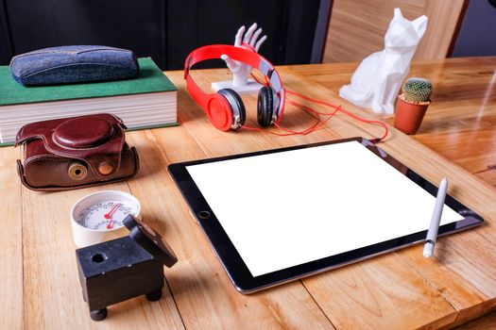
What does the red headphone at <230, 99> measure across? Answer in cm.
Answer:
Approximately 14.7 centimetres
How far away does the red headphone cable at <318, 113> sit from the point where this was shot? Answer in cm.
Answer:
Approximately 96.7 centimetres
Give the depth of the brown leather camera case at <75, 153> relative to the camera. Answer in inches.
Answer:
Approximately 27.9 inches
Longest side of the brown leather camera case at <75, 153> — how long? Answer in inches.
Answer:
Approximately 5.1 inches
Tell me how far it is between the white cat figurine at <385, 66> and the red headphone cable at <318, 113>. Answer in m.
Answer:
Approximately 0.123 metres
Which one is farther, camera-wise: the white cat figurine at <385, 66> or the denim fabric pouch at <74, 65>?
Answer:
The white cat figurine
